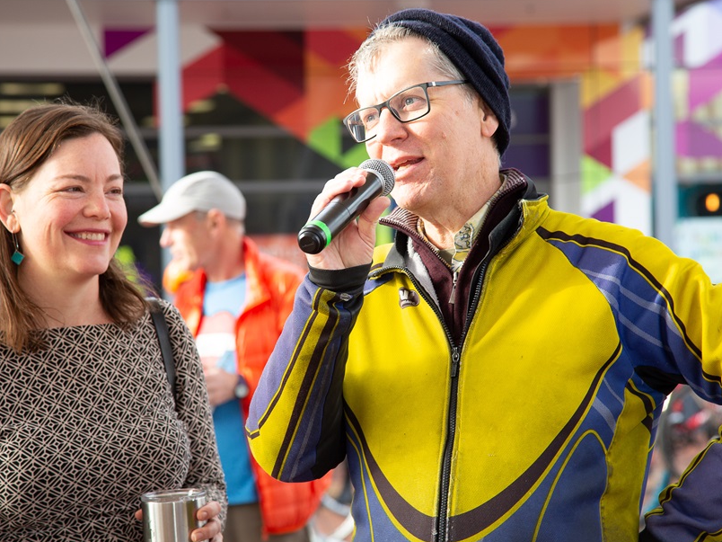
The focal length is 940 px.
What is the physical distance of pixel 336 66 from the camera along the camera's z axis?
33.3 feet

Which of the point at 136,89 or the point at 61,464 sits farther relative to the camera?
the point at 136,89

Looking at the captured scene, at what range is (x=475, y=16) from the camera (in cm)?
968

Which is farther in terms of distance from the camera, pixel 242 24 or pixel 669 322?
pixel 242 24

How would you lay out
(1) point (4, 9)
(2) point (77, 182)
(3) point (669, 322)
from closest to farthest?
(3) point (669, 322), (2) point (77, 182), (1) point (4, 9)

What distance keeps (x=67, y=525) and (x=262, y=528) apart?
1.95 metres

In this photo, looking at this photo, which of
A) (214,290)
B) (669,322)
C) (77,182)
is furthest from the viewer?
(214,290)

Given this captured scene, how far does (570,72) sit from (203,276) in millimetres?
7073

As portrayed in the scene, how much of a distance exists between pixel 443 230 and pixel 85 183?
854mm

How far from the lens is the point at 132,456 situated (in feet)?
7.16

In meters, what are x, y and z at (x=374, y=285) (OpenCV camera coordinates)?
(0.03, 0.03, 2.08)

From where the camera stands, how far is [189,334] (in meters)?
2.49

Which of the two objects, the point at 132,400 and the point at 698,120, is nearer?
the point at 132,400

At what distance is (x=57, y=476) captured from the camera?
2.09 m

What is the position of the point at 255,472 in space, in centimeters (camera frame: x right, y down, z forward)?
(-45, 85, 398)

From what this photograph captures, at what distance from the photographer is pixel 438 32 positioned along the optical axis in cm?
201

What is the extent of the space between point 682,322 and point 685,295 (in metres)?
0.05

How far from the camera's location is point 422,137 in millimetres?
1980

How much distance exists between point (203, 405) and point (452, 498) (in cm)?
87

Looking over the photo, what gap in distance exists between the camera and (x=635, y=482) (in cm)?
190

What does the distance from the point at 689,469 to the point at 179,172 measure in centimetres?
722

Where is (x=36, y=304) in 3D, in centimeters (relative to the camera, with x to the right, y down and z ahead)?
(-78, 8, 226)

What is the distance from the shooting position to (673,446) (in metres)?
7.26
